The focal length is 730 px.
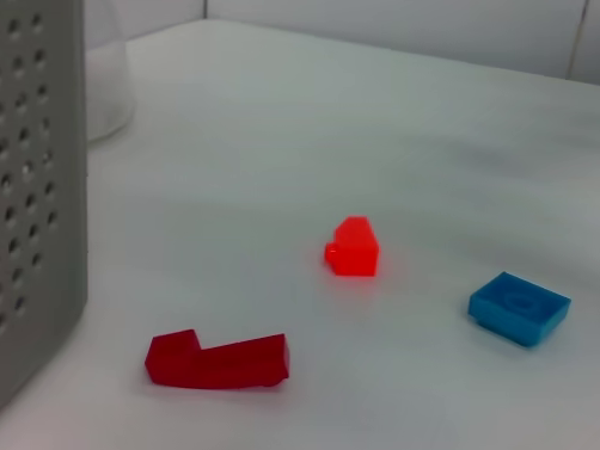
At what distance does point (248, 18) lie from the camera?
80.3 cm

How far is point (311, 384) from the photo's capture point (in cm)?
26.2

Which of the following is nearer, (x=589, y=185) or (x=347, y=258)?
(x=347, y=258)

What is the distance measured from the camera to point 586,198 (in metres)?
0.45

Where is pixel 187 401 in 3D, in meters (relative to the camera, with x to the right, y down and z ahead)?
(-0.039, 0.060, 0.248)

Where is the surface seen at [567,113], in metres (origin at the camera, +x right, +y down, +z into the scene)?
(0.220, -0.092, 0.604)

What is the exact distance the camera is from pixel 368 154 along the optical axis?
0.48 meters

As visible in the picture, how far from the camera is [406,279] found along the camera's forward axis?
1.104ft

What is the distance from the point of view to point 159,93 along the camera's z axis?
0.56m

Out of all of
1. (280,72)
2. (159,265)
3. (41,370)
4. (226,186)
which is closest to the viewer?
(41,370)

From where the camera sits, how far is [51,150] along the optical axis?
224 millimetres

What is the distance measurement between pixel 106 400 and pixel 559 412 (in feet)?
0.52

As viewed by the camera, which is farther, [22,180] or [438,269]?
[438,269]

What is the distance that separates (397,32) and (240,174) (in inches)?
15.74

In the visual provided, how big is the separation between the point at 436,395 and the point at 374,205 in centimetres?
16.2

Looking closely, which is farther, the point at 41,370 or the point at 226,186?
the point at 226,186

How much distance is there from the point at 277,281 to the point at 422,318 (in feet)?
0.22

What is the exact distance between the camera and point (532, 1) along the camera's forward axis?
0.72 m

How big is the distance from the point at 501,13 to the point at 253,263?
1.655ft

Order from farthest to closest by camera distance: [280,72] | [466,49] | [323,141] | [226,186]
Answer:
1. [466,49]
2. [280,72]
3. [323,141]
4. [226,186]

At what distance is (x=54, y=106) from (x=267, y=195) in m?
0.20

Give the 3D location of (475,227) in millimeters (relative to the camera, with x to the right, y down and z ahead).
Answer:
(95, 1, 393)

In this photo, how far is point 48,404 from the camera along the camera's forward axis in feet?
0.79
